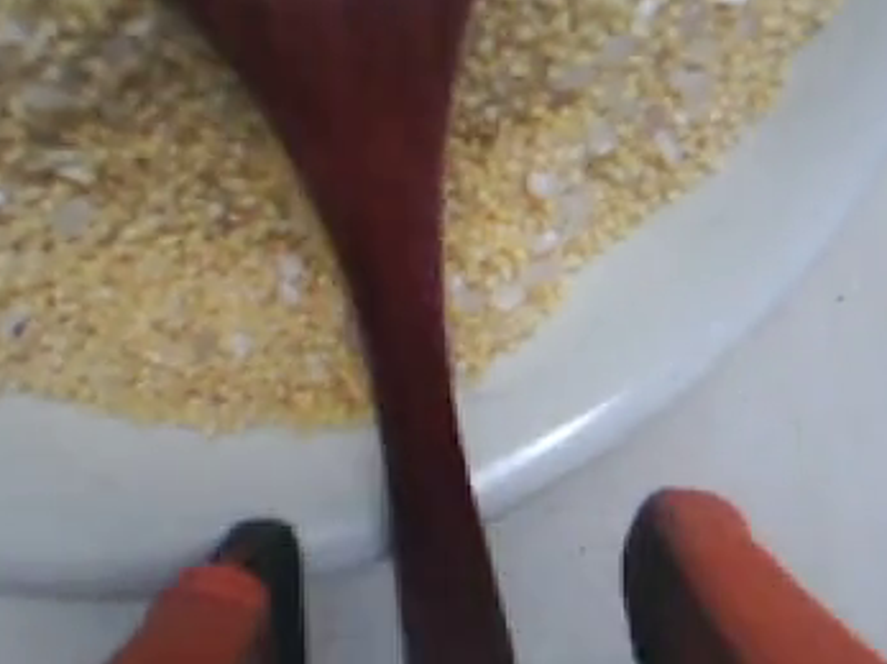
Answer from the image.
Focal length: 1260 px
Would the small white bowl at pixel (x=722, y=325) require a move to the left to line up with the stationary gripper? Answer yes or no. -> Yes
To get to the dark reddish-brown wooden spoon at pixel (x=377, y=144), must the small white bowl at pixel (x=722, y=325) move right or left in the picture? -> left
Considering only the image's vertical axis, to reach the dark reddish-brown wooden spoon at pixel (x=377, y=144), which way does the small white bowl at pixel (x=722, y=325) need to move? -> up
